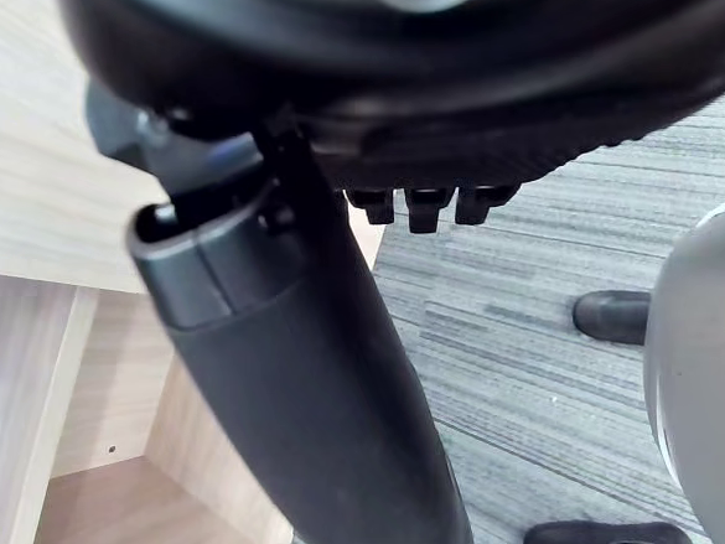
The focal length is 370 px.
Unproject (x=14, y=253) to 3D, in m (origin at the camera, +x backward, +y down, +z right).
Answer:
(-0.222, -0.011, -0.206)

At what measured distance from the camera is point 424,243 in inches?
25.57

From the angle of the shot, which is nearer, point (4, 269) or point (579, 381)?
point (4, 269)

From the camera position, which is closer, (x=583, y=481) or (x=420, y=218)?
(x=420, y=218)

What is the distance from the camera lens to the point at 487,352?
0.576 m

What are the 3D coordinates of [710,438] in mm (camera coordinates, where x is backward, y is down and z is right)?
(-158, 72, 152)

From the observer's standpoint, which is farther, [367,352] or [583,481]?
[583,481]

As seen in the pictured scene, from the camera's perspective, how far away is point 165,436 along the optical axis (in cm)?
75.2

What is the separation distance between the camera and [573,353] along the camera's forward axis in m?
0.527

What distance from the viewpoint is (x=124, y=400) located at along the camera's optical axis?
0.704 m

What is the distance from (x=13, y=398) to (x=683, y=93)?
1.408ft

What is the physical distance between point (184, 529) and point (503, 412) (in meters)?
0.545

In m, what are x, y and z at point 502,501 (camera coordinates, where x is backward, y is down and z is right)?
(-0.535, 0.333, 0.204)

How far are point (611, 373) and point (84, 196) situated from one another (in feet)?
1.996

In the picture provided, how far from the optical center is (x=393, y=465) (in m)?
0.063

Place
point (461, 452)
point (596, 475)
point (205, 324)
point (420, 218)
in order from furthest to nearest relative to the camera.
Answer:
point (461, 452) → point (596, 475) → point (420, 218) → point (205, 324)

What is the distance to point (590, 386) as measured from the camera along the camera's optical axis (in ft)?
1.680

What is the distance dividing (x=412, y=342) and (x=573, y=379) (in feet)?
0.787

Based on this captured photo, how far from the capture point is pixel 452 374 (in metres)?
0.593

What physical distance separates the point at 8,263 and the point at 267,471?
25.3 cm

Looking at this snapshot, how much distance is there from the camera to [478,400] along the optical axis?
571mm

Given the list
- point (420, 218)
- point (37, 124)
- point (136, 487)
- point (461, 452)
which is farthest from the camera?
point (136, 487)

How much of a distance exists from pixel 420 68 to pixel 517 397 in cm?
58.9
